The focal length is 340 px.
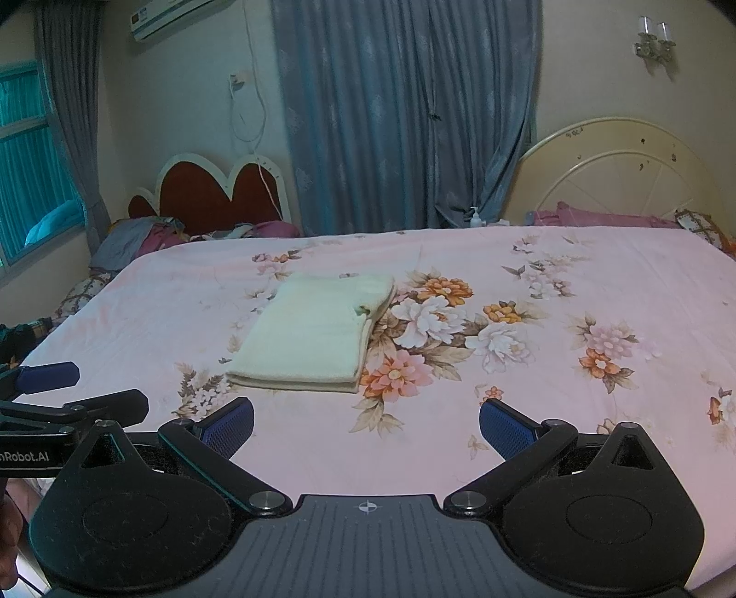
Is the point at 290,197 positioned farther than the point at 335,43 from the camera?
Yes

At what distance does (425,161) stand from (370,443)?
66.32 inches

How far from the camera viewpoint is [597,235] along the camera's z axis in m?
0.73

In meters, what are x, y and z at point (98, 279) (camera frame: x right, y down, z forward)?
(-1.722, -0.245, 1.681)

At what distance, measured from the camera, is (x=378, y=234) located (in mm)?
844

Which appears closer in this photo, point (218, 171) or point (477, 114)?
point (477, 114)

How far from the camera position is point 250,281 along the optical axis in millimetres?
725

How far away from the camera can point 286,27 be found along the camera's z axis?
1390mm

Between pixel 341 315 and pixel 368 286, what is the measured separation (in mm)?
92

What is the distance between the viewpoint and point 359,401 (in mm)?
395

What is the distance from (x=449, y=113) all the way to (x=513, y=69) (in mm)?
456

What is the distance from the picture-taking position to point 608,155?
1420 millimetres

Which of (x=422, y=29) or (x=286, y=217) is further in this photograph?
(x=286, y=217)

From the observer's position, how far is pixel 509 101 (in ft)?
4.66

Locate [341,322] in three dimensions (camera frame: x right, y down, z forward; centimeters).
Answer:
(-4.0, 0.6, 49.1)

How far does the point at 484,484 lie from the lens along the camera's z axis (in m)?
0.06

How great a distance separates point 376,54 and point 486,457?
186.4cm

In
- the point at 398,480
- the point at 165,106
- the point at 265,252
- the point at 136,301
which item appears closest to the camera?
the point at 398,480

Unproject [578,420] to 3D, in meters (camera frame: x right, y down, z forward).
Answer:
(0.230, 0.112, 0.312)

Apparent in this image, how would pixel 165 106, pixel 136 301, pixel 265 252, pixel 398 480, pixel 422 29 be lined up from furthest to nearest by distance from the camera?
1. pixel 165 106
2. pixel 422 29
3. pixel 265 252
4. pixel 136 301
5. pixel 398 480

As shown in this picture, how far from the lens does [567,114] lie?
4.577 feet

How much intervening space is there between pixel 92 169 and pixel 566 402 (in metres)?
2.87

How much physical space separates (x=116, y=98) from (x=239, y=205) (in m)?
1.54
